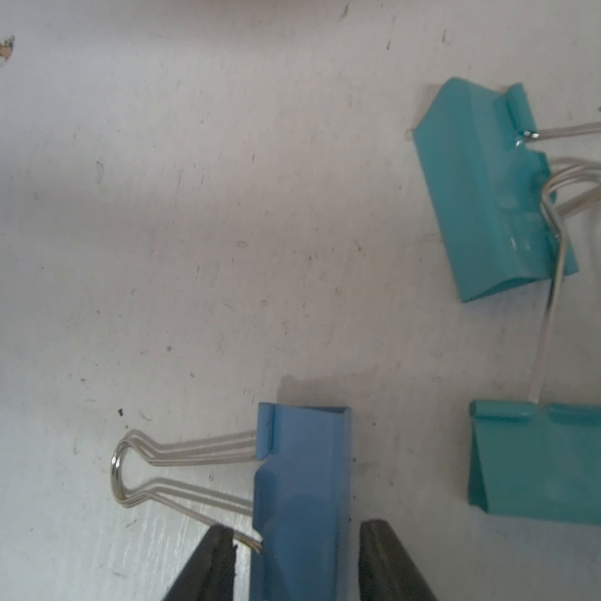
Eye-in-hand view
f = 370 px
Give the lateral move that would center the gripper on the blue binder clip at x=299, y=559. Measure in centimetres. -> Roughly 0.2cm right.
